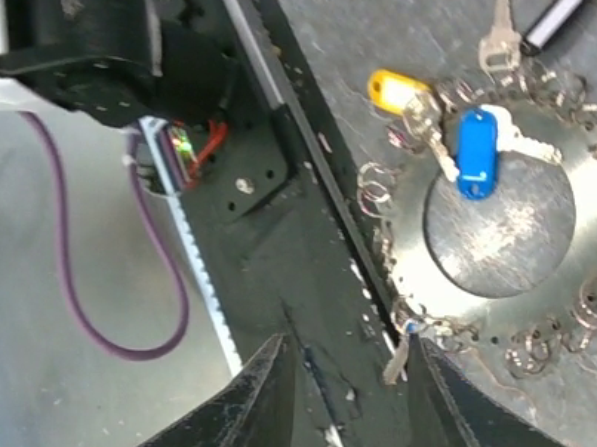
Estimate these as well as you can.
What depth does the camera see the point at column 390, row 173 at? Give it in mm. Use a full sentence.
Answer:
The range from the camera to the point at column 390, row 173 is 381 mm.
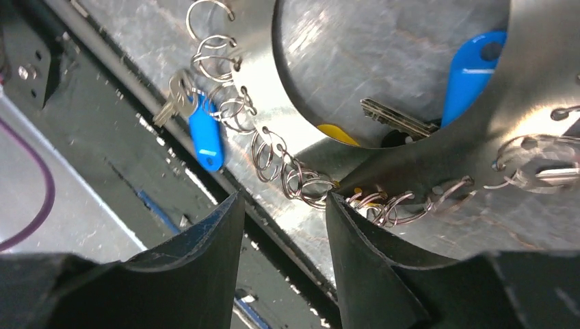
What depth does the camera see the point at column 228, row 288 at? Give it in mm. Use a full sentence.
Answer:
The range from the camera to the point at column 228, row 288 is 107 mm.
